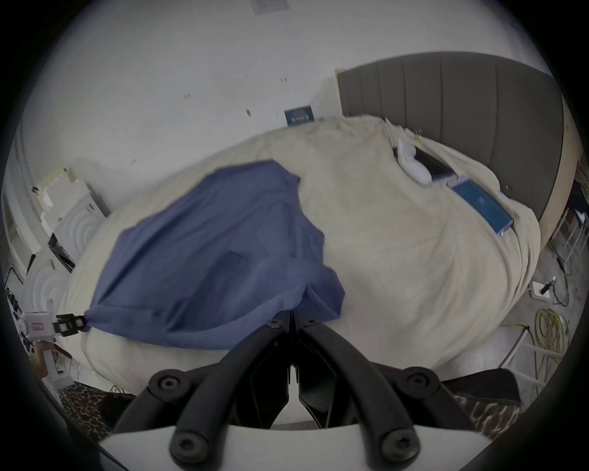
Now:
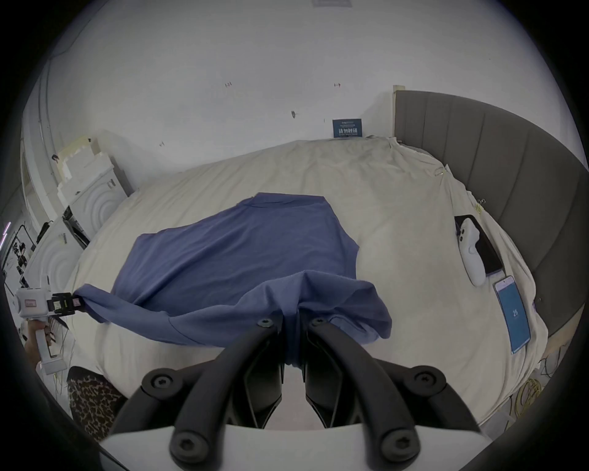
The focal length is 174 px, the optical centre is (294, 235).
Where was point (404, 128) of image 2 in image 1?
[348, 102]
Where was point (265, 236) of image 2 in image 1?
[224, 194]
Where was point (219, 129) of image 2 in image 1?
[183, 138]
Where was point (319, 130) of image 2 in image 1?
[273, 121]
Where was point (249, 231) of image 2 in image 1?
[211, 195]
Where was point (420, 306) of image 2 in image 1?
[365, 205]
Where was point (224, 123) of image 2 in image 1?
[187, 131]
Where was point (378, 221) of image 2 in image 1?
[319, 163]
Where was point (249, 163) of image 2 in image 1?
[212, 160]
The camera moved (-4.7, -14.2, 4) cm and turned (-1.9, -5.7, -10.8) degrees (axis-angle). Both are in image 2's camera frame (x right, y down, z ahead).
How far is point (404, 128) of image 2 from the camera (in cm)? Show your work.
In image 1: (348, 102)
Lens distortion: too large to triangulate
Depth ≈ 65.1 cm
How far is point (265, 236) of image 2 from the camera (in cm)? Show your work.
In image 1: (224, 194)
Lens distortion: too large to triangulate
Depth ≈ 36.8 cm
